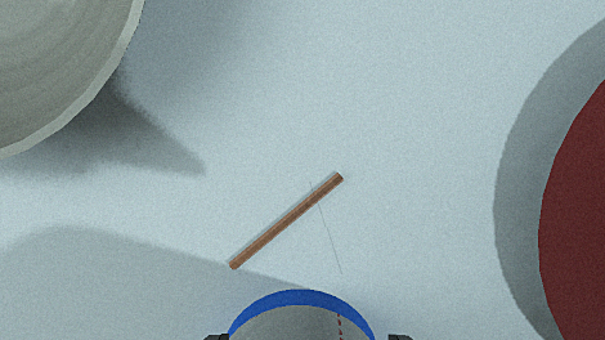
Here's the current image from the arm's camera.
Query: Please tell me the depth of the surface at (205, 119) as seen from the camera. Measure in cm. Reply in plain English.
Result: I'd estimate 20.2 cm.
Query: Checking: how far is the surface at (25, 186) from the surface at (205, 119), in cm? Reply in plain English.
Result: That's roughly 7.3 cm.
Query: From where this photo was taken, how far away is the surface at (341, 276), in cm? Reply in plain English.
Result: About 21.3 cm from the camera.
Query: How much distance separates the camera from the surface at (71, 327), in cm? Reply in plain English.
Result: 21.8 cm, roughly.
